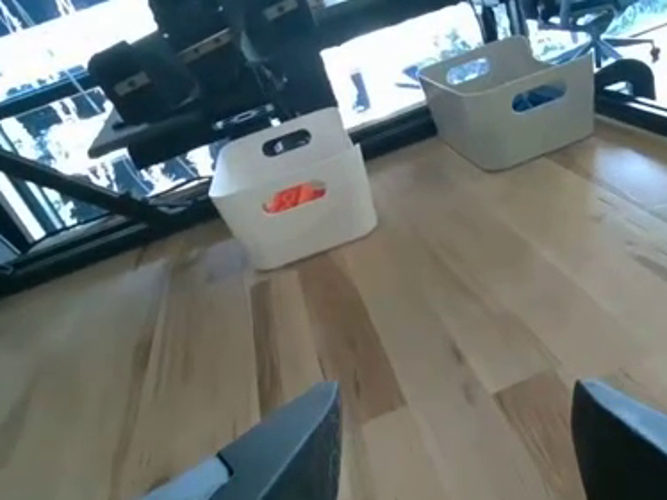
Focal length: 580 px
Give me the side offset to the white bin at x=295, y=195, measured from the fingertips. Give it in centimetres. Left: 10.9 cm
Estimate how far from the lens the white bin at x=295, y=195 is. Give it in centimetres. Approx. 49.7 cm
